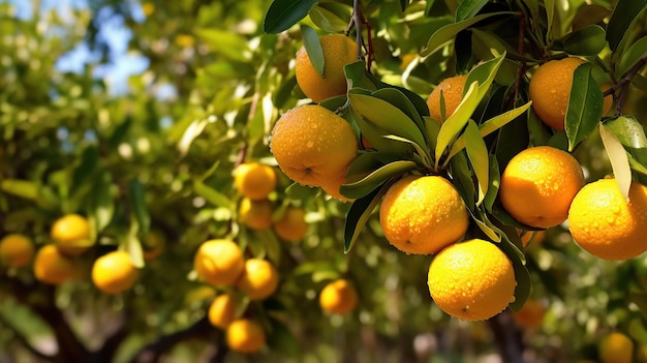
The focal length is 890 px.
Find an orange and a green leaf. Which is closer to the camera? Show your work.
Orange: at (423, 214), depth ≈ 68.7 cm
Green leaf: at (455, 30), depth ≈ 75.6 cm
Comparison: 68.7 < 75.6
Closer: orange
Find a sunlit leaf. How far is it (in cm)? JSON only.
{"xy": [583, 106], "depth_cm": 70.0}
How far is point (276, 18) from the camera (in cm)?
77.6
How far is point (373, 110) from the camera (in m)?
0.710
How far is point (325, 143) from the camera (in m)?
0.702
